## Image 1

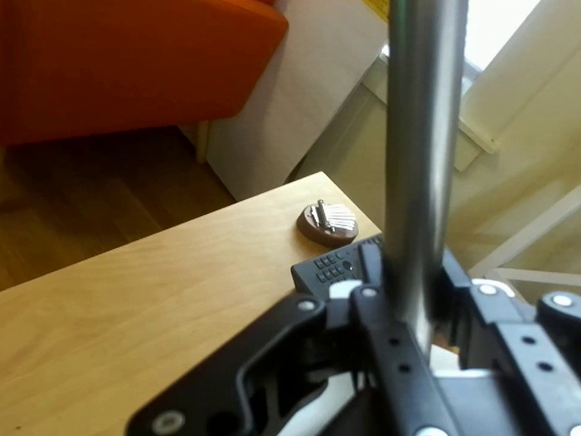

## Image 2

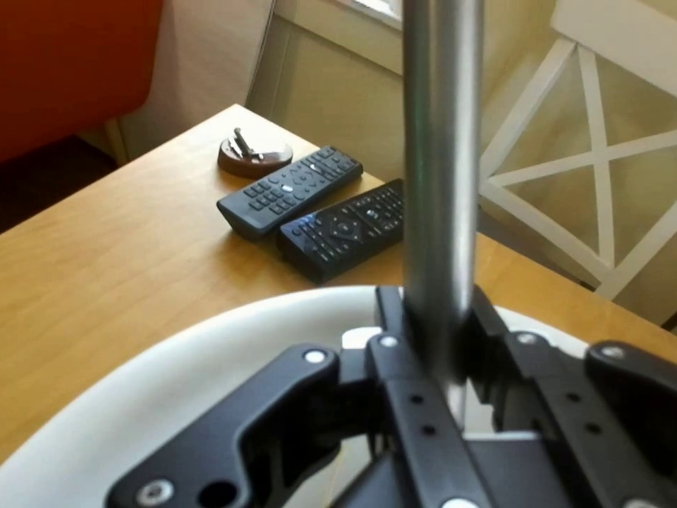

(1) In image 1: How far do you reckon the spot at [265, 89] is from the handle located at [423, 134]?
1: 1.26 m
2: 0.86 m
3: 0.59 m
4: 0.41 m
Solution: 1: 1.26 m
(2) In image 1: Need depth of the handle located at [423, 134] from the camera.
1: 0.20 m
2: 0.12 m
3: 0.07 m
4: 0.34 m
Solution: 2: 0.12 m
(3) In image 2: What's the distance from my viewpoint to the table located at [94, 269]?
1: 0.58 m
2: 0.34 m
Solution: 2: 0.34 m
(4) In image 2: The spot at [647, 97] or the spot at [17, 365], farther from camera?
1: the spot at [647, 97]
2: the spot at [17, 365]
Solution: 1: the spot at [647, 97]
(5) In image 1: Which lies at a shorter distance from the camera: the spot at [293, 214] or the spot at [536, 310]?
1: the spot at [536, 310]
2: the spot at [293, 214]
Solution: 1: the spot at [536, 310]
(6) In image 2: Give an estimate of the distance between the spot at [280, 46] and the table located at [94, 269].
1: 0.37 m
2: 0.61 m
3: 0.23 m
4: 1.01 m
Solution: 4: 1.01 m
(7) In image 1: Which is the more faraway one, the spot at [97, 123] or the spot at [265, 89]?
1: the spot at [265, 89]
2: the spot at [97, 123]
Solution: 1: the spot at [265, 89]
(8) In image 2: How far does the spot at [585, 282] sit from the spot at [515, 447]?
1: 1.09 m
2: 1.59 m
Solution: 1: 1.09 m
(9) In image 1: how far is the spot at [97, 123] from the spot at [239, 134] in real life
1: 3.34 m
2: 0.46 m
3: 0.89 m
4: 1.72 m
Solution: 2: 0.46 m
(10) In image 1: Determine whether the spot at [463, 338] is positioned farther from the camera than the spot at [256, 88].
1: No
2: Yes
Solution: 1: No
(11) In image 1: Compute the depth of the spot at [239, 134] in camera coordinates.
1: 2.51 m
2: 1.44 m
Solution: 2: 1.44 m
